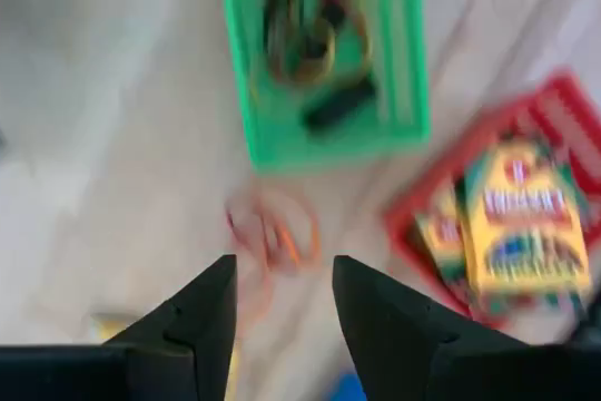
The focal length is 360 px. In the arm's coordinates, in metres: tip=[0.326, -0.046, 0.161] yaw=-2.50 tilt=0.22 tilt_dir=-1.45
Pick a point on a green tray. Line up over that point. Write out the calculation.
Green tray: at (328, 78)
Where the gripper would land: (242, 195)
Error right in the picture ≈ 0.061 m
Error up in the picture ≈ 0.085 m
Picture right, in the arm's axes = (cos(yaw), sin(yaw)) = (cos(-2.50), sin(-2.50)) = (-0.801, -0.598)
Picture up, in the arm's axes = (-sin(yaw), cos(yaw)) = (0.598, -0.801)
Move = error right × picture right + error up × picture up = 0.061 × (-0.801, -0.598) + 0.085 × (0.598, -0.801) = (0.002, -0.105) m
Goal = tip + move = (0.326, -0.046) + (0.002, -0.105) = (0.328, -0.151) m
Length of the move = √(0.002² + (-0.105)²) = 0.105 m
Lined up to begin with (within 0.02 m)? 0.105 ≥ 0.02, so no
